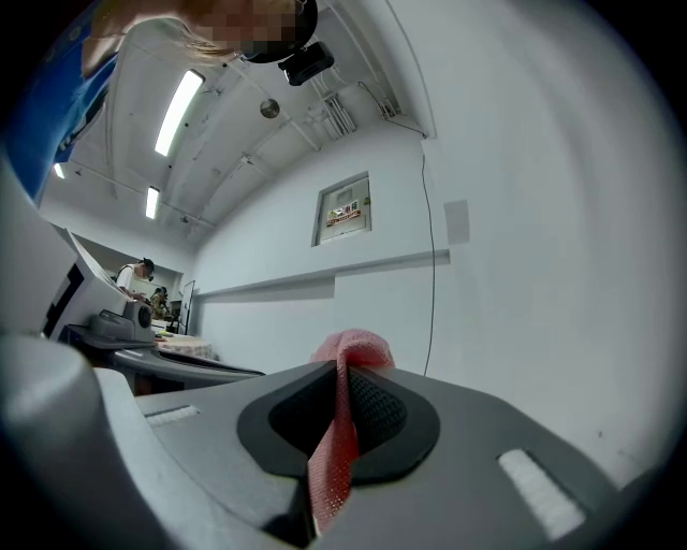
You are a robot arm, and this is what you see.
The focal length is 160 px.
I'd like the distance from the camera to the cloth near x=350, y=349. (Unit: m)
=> Around 0.104 m
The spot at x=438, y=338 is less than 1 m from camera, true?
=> Yes
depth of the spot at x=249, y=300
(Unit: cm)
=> Around 171.1 cm
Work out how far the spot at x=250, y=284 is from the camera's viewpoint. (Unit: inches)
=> Around 60.0 in
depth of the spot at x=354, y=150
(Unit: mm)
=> Around 1248 mm
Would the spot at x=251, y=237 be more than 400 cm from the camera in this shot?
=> No
